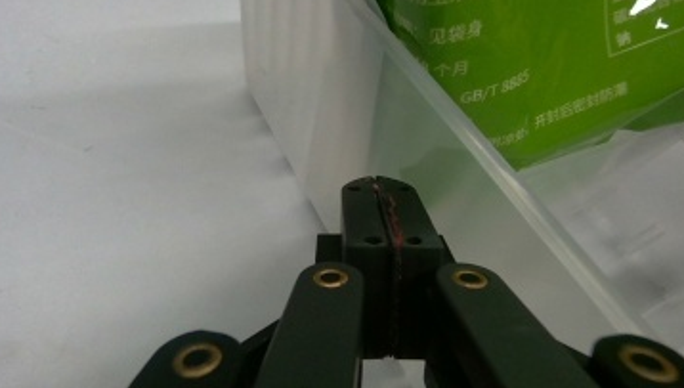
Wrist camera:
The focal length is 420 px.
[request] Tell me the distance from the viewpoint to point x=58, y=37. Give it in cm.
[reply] Somewhere near 20.6 cm.
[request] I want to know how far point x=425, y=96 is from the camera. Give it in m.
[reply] The camera is 0.073 m from point x=425, y=96.
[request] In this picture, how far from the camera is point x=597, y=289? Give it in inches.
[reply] About 2.4 in from the camera.
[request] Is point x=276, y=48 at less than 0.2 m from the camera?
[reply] yes
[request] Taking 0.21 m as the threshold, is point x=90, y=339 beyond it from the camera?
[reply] no
